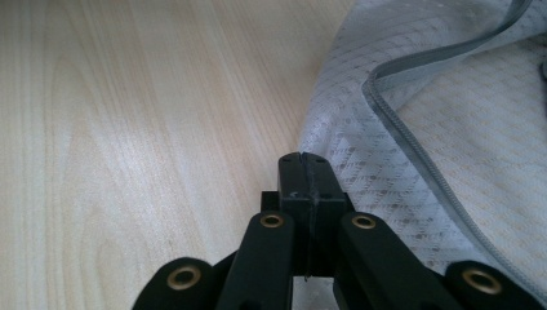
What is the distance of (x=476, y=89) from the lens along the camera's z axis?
13.1 cm

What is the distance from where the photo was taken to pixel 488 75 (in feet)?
0.409

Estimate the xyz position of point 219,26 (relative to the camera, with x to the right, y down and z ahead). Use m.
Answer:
(-0.027, -0.065, 0.142)

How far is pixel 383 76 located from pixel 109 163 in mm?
119

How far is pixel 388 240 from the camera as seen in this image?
2.43 inches

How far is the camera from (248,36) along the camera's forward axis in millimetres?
140

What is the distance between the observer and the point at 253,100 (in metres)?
0.128

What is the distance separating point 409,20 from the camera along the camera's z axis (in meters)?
0.128

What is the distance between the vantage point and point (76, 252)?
10.7 cm

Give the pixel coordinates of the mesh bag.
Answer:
(465, 129)

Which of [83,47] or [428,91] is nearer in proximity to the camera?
[428,91]

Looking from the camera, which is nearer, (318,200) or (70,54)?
(318,200)

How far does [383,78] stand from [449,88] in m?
0.031

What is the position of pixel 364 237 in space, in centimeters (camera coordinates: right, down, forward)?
(2.1, 1.9, 6.3)

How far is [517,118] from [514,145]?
15mm

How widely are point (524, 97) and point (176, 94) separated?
6.27 inches

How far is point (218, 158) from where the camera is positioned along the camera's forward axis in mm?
119

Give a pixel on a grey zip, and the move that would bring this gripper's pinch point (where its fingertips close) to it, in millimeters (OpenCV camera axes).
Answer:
(413, 151), offset (38, -8, -20)

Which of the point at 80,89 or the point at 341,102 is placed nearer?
the point at 341,102
